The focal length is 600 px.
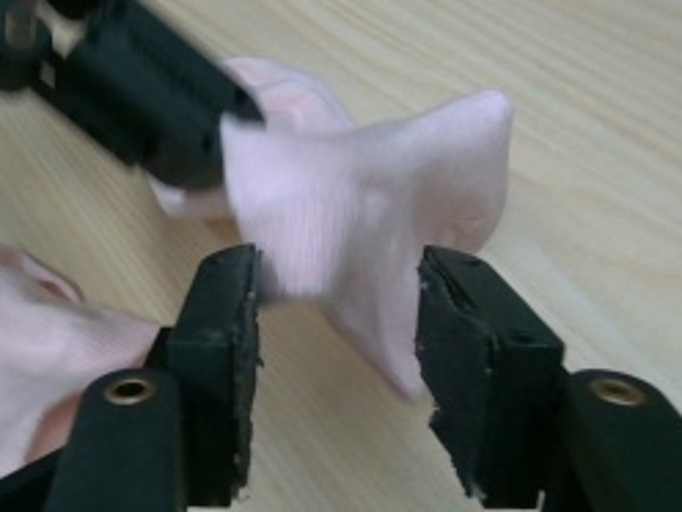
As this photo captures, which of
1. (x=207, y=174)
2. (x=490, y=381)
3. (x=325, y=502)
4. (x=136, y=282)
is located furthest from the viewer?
(x=136, y=282)

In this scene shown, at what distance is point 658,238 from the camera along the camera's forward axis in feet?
0.603

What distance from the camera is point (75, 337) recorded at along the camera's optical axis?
6.17 inches

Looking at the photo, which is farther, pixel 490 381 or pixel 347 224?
pixel 347 224

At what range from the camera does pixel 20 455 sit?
0.112 meters

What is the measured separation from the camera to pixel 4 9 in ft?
0.294

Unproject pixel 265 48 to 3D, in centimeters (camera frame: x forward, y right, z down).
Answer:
(23.5, -3.0, -8.2)

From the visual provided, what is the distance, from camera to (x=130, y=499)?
5.0 cm

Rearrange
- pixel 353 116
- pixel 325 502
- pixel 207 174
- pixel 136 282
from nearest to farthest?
pixel 207 174 < pixel 325 502 < pixel 136 282 < pixel 353 116

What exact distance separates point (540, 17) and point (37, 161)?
0.646 feet

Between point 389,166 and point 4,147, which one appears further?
point 4,147

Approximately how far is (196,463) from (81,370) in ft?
0.318

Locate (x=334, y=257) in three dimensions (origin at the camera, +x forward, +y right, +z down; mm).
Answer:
(90, -1, 0)

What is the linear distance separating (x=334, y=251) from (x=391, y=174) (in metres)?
0.022

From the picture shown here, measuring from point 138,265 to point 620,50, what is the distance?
18.5cm

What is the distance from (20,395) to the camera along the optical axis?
0.143 metres

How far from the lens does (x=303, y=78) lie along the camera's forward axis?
21.0 cm

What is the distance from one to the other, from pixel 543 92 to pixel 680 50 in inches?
2.05

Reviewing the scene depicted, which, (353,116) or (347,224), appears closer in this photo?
(347,224)

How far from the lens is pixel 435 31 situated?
23.4 cm

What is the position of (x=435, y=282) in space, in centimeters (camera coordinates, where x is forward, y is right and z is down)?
(8.8, 1.3, 0.4)

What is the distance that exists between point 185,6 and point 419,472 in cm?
20.7

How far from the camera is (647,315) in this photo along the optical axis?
0.172 m
